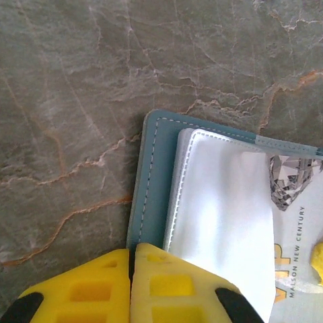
Compute the displacement from the fingertips to the card located at <311, 201> in the end-effector frame.
A) left 7.3 cm; up 0.9 cm; forward 2.3 cm B) right 7.3 cm; up 0.9 cm; forward 2.3 cm
-> B)
